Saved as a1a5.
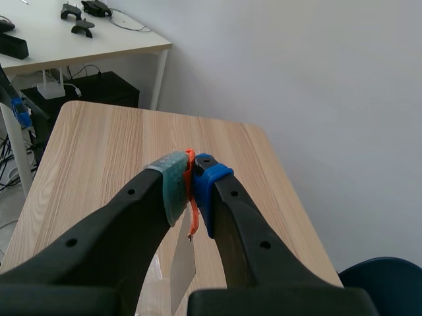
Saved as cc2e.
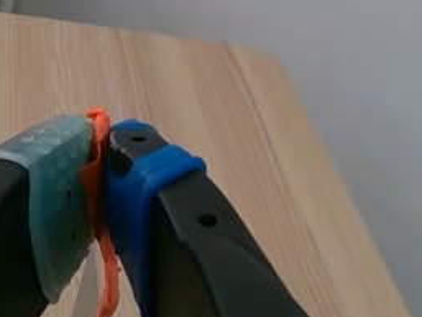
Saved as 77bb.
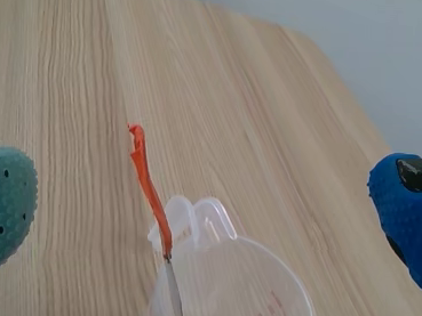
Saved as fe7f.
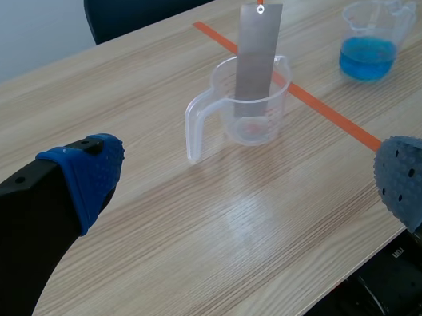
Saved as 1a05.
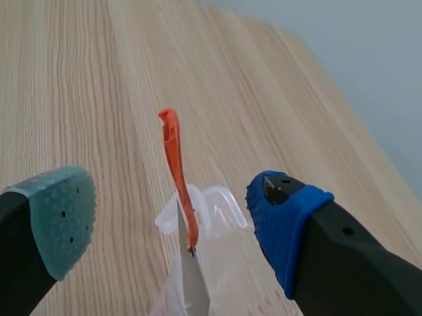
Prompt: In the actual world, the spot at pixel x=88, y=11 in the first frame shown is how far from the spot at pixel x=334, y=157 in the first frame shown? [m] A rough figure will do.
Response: approx 1.21 m

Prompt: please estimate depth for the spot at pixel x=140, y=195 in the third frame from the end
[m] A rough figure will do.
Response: 0.38 m or so.

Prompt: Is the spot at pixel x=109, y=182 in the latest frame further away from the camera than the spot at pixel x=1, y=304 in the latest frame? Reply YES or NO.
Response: YES

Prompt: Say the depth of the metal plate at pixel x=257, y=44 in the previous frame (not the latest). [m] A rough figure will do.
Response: That's 0.33 m.

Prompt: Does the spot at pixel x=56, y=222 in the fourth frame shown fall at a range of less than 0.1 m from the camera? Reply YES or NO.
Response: YES

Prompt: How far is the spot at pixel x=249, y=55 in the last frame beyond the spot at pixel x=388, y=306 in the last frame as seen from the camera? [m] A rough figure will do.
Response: Looks like 0.55 m.

